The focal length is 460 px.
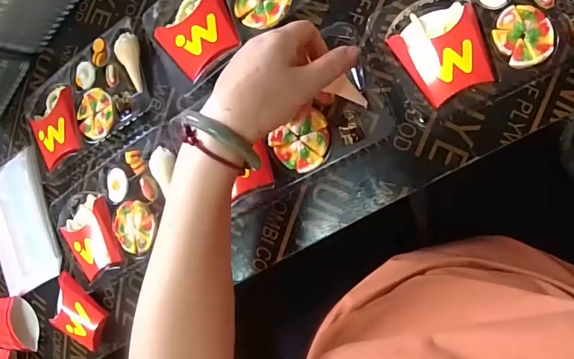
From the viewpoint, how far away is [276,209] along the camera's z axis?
43.4 cm

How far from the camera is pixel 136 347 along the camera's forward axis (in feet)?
1.01

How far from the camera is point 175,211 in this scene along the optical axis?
11.88 inches

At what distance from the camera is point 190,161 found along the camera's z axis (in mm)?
294

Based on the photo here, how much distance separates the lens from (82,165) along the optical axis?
51.4 centimetres

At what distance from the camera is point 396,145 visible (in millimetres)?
395
